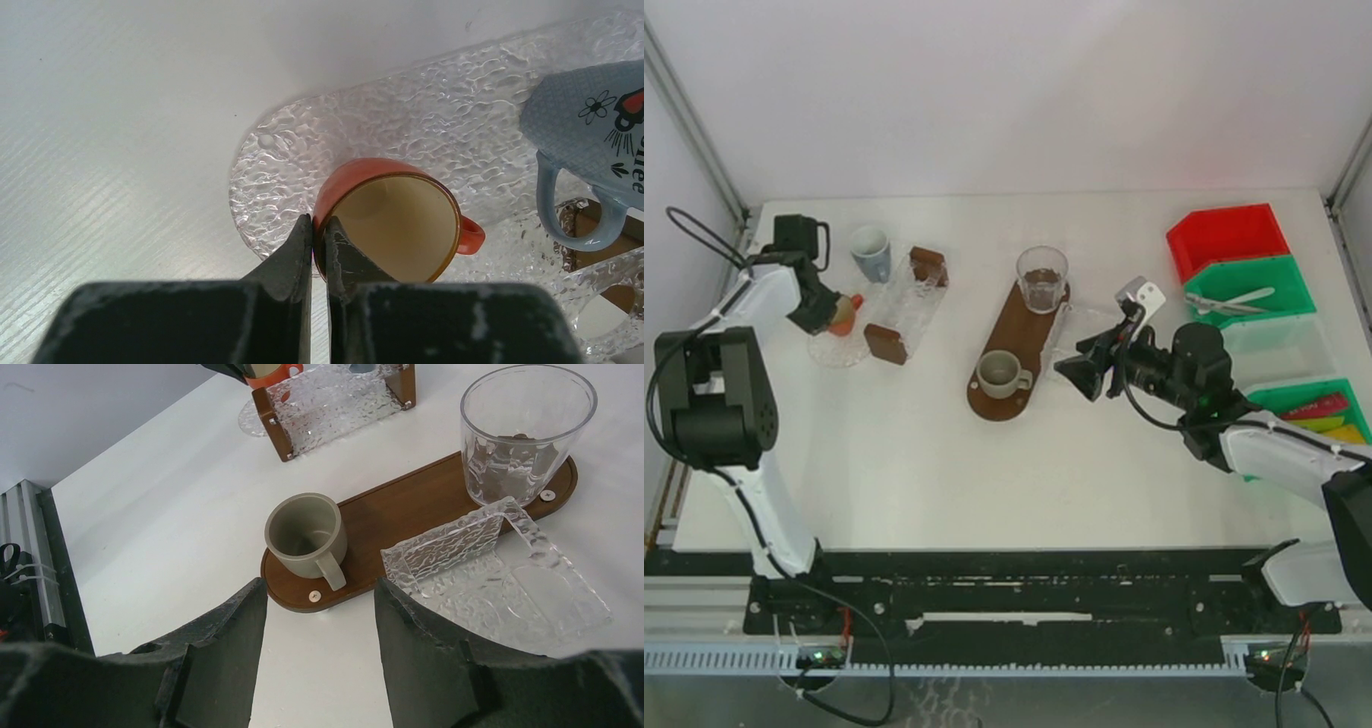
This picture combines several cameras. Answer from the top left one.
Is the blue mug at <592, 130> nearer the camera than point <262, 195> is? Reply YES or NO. YES.
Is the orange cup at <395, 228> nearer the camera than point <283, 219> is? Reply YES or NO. YES.
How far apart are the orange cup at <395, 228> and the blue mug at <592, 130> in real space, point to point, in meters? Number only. 0.100
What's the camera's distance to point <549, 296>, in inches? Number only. 1.3
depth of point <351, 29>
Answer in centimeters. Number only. 17.0
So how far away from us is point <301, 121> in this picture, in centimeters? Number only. 18.1
